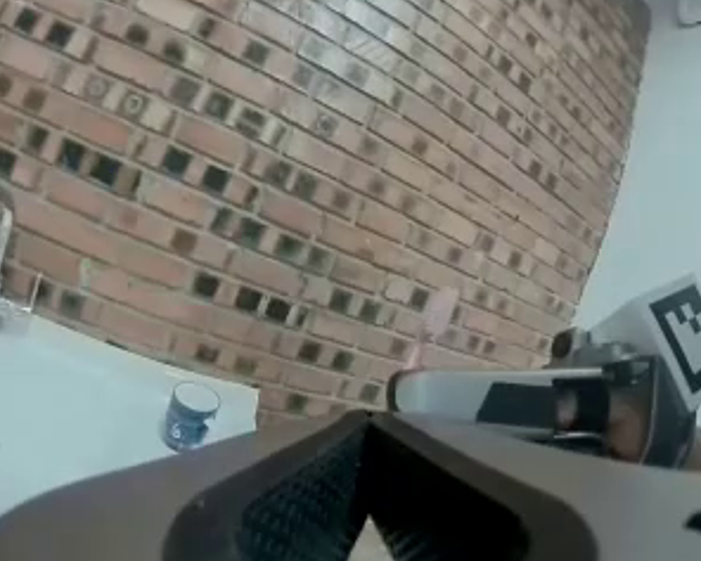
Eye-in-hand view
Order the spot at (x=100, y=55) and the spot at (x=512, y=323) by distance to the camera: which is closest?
The spot at (x=100, y=55)

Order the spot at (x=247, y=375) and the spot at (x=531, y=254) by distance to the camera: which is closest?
The spot at (x=247, y=375)

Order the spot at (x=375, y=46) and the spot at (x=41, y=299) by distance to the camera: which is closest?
The spot at (x=41, y=299)

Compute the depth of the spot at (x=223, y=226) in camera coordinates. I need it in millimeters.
618 millimetres

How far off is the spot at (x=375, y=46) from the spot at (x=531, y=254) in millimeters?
651 millimetres

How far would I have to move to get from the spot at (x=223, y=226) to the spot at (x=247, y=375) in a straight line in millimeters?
300 millimetres

